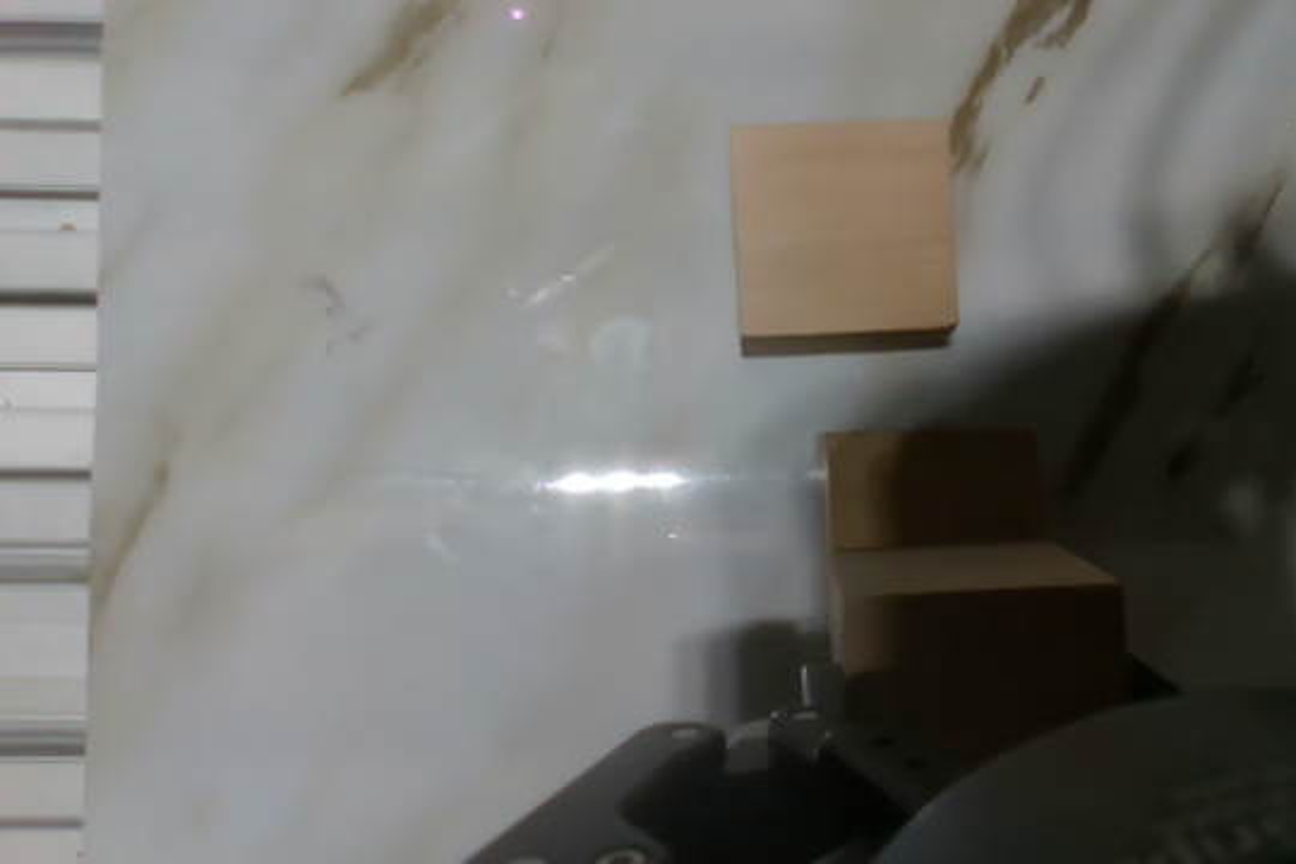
* **the block at pixel (841,183) est. width:** 4.9 cm
* **lens-to-block at pixel (841,183) distance:** 24.5 cm
